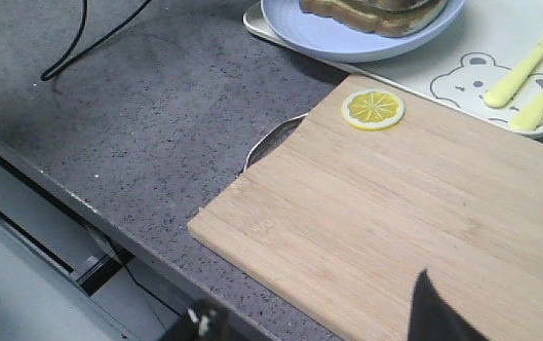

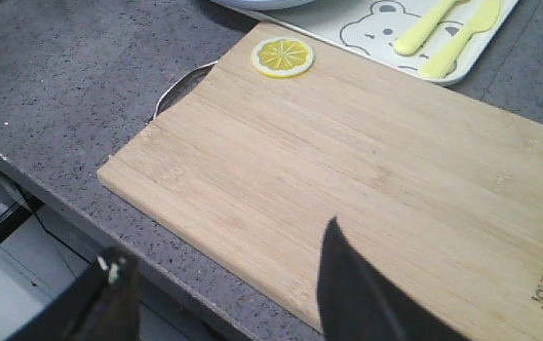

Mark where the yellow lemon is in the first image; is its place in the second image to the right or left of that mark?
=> Left
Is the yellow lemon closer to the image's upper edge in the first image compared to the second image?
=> No
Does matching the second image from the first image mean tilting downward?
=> Yes
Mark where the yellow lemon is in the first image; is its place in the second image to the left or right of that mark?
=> Left
